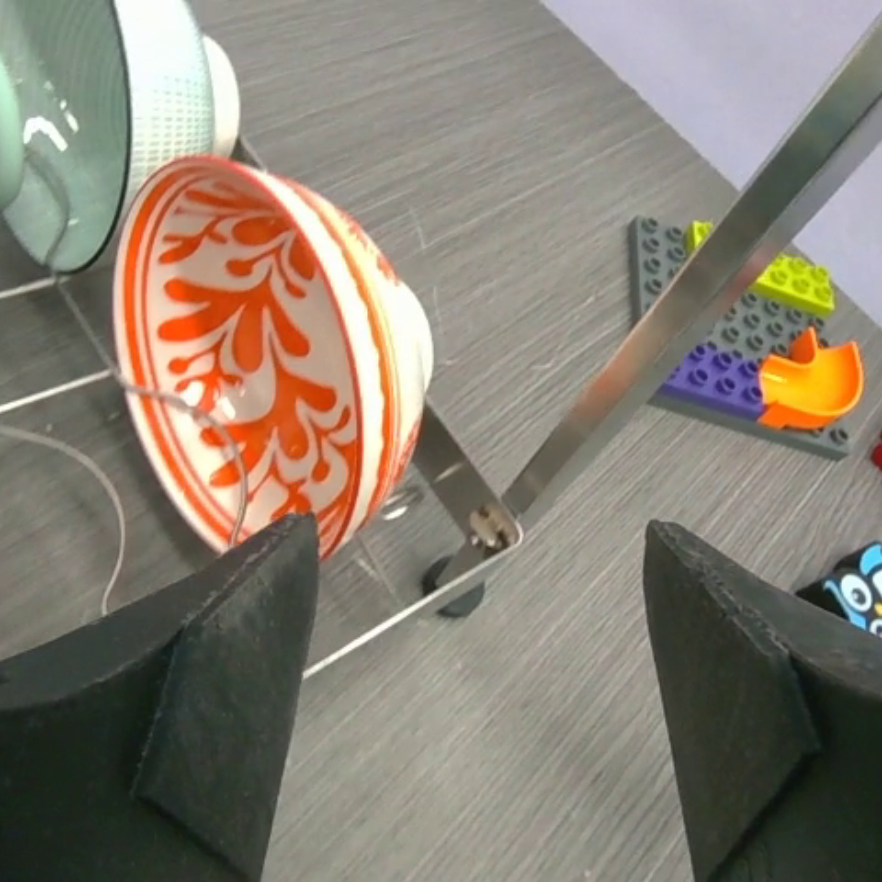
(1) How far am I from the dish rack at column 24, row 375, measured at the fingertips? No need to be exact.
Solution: 0.22 m.
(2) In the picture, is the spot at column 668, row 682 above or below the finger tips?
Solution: Below.
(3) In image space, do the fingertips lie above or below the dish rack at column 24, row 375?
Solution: Below.
